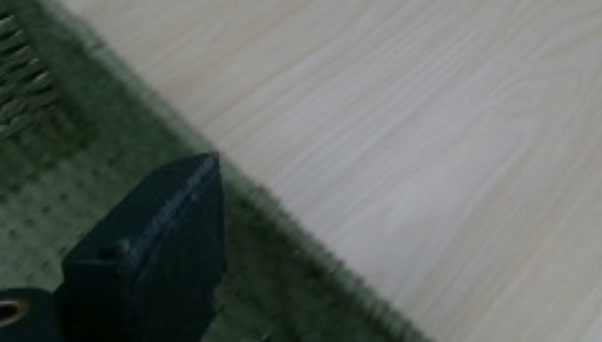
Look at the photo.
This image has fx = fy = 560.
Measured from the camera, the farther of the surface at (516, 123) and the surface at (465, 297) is the surface at (516, 123).
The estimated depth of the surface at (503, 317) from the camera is 253 millimetres.
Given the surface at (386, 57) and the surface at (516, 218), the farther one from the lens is the surface at (386, 57).
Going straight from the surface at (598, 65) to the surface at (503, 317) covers 179 millimetres.
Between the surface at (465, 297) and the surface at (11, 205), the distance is 237 millimetres.
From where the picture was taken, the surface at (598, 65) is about 325 millimetres away.
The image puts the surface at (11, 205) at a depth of 308 millimetres.
